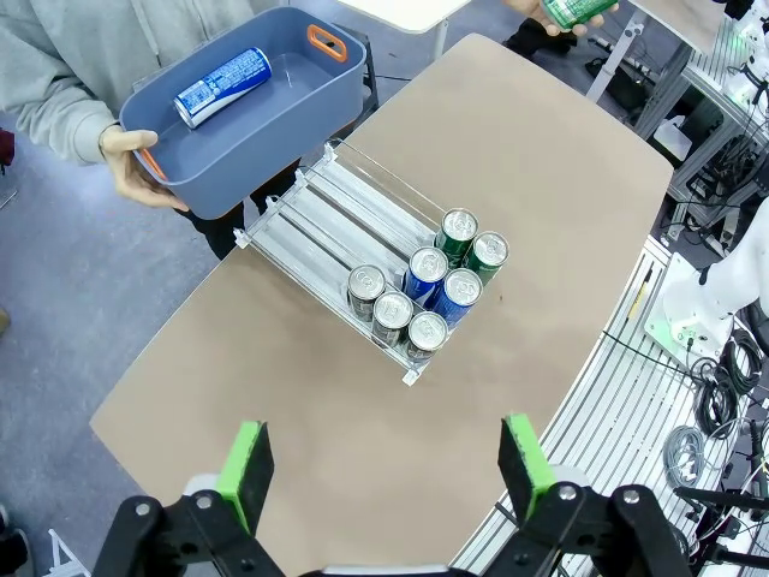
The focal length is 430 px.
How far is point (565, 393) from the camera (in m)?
0.664
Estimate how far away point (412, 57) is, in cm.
205.0
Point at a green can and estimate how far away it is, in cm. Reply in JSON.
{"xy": [489, 251], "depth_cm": 57.8}
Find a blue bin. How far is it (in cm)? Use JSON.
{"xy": [209, 171], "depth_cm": 42.3}
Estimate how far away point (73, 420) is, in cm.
136.4
